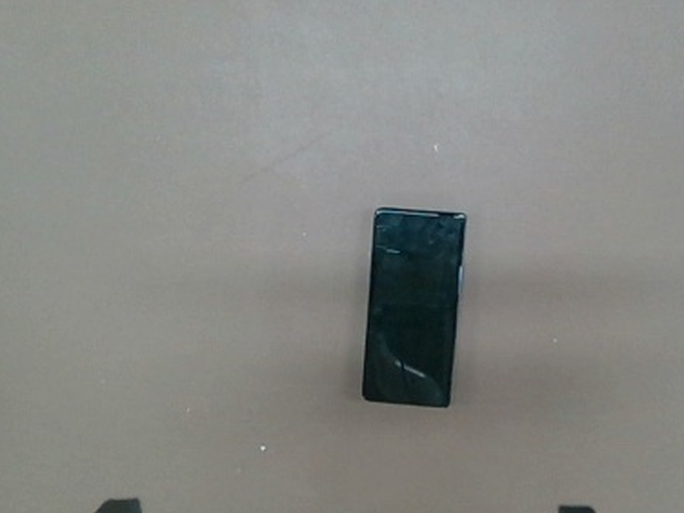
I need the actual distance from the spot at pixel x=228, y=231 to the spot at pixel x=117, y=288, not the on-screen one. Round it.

around 10 cm

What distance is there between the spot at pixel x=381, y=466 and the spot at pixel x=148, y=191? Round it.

around 29 cm

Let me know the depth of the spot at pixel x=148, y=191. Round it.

around 57 cm

